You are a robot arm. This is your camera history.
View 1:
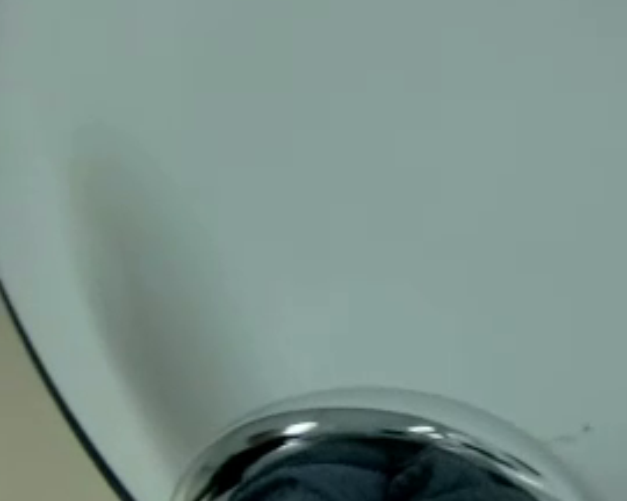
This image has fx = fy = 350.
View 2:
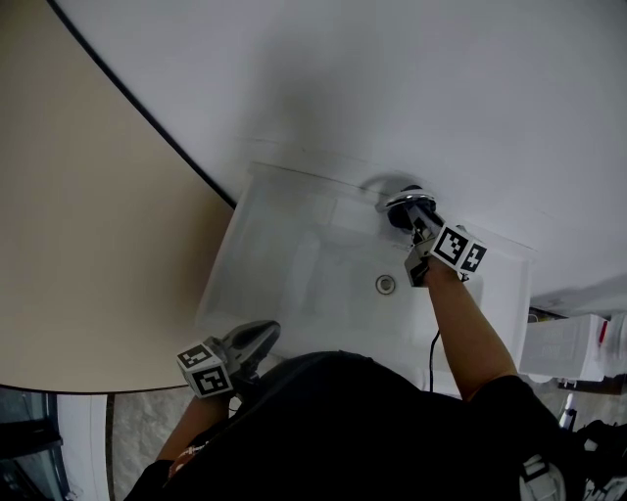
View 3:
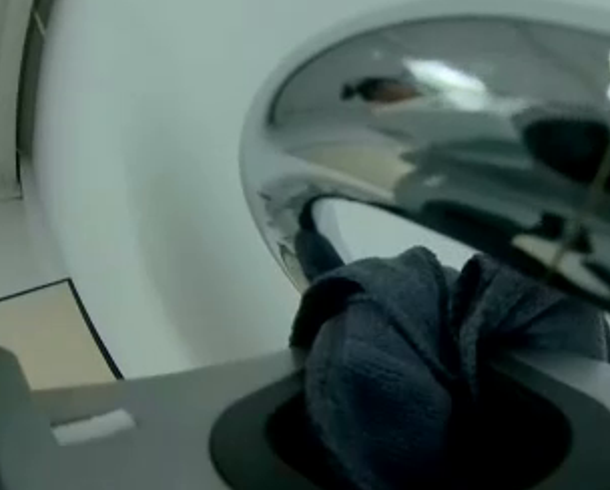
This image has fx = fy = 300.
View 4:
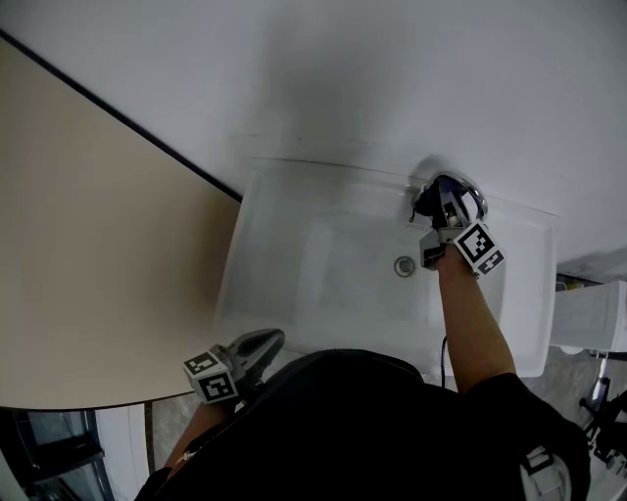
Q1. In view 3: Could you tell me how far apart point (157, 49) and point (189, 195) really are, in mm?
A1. Roughly 189 mm in a straight line.

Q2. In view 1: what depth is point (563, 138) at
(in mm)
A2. It's 116 mm away.

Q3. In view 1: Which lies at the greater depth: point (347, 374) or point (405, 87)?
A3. Point (347, 374) is more distant.

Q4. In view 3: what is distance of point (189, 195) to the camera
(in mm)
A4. 340 mm from the camera.

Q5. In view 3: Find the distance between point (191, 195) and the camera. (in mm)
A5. The camera is 338 mm from point (191, 195).

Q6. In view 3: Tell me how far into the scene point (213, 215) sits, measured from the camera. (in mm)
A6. 318 mm from the camera.

